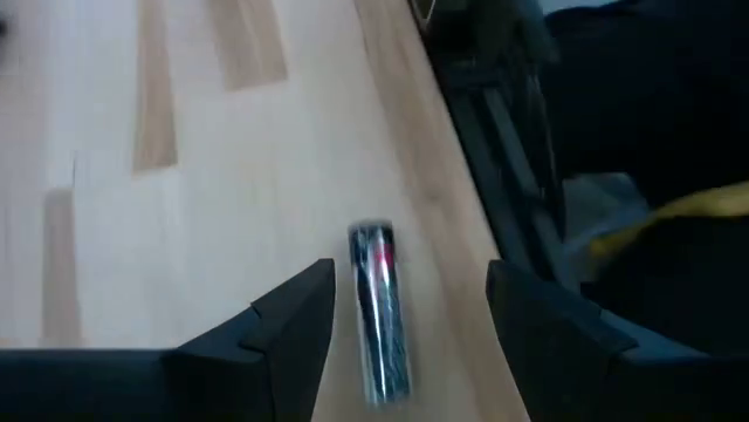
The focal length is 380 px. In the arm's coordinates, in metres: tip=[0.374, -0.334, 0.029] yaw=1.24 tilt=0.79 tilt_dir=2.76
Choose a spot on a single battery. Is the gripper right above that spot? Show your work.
Single battery: pixel (380, 311)
Going straight down, the gripper lands at: (408, 291)
Offset right in the picture ~ -0.009 m
Offset up in the picture ~ -0.007 m
Picture right, in the arm's axes = (cos(yaw), sin(yaw)) = (cos(1.24), sin(1.24)) = (0.325, 0.946)
Picture up, in the arm's axes = (-sin(yaw), cos(yaw)) = (-0.946, 0.325)
Move = offset right * picture right + offset up * picture up = -0.009 * (0.325, 0.946) + (-0.007) * (-0.946, 0.325) = (0.004, -0.011) m
Target = tip + move = (0.374, -0.334) + (0.004, -0.011) = (0.378, -0.345) m
Distance to move = sqrt(0.004**2 + (-0.011)**2) = 0.012 m
Lined up (within 0.02 m)? 0.012 < 0.02, so yes
